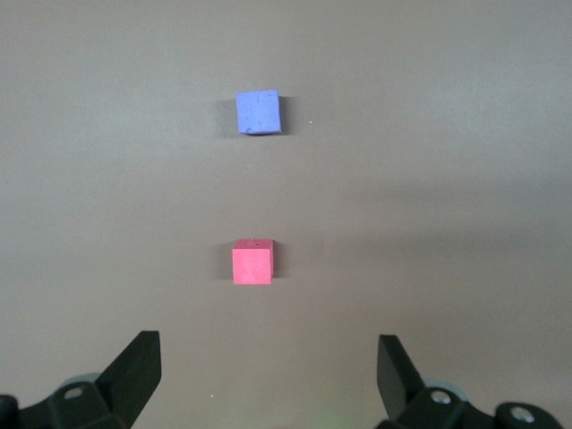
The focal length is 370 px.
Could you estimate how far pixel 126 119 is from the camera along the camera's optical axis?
0.611 meters

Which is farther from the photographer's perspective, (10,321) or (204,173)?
(10,321)

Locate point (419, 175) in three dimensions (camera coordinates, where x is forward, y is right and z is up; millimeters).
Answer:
(612, 224, 64)

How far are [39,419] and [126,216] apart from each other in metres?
0.578

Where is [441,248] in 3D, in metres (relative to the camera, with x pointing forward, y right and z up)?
(0.632, 0.270, -0.059)

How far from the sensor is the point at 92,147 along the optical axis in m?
0.621

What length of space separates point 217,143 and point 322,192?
192 millimetres

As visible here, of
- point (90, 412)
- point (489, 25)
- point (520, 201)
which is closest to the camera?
point (90, 412)

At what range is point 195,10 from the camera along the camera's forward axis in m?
0.577

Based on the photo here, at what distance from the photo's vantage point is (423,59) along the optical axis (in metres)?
0.580

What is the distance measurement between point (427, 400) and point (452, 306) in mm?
616

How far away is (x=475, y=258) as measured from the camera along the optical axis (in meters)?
0.634

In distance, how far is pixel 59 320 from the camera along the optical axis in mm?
679

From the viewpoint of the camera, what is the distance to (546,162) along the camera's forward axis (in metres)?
0.601

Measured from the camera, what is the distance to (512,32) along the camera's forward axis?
568 mm

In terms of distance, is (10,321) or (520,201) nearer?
(520,201)

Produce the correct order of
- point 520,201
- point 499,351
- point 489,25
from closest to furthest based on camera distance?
point 489,25, point 520,201, point 499,351

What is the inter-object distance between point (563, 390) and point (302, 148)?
2.163 feet

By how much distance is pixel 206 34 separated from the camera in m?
0.584

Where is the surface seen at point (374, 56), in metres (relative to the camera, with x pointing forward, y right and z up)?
(0.581, 0.140, 0.250)

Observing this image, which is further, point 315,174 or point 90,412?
point 315,174

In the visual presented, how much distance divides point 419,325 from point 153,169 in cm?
54.1

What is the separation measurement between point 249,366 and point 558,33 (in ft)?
2.490
